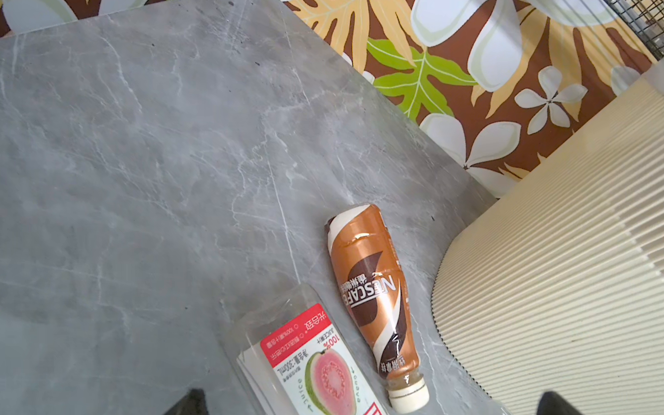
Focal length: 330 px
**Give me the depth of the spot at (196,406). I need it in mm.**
The camera is 92 millimeters from the spot at (196,406).

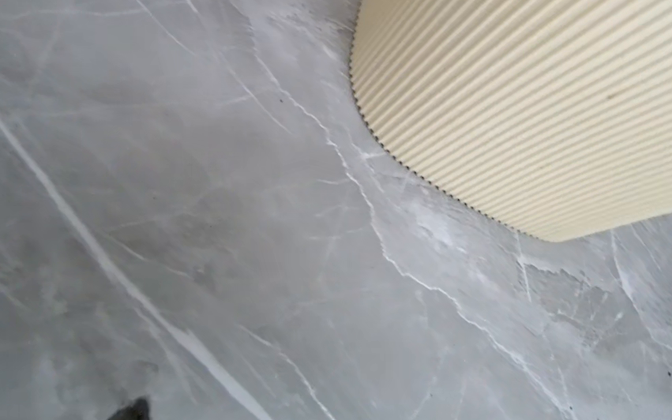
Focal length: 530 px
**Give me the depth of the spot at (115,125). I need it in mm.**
The camera is 228 millimeters from the spot at (115,125).

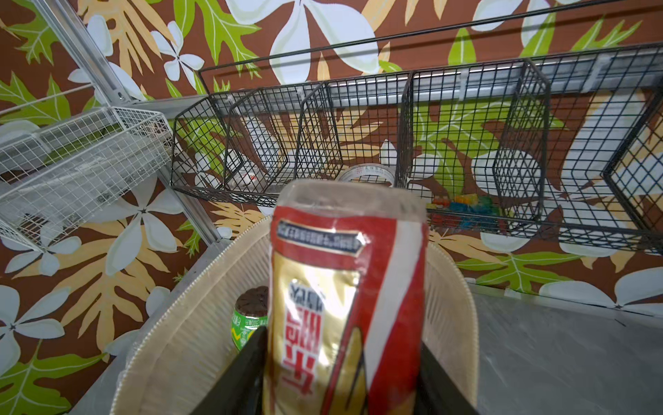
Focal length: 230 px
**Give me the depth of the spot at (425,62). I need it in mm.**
The camera is 293 millimeters from the spot at (425,62).

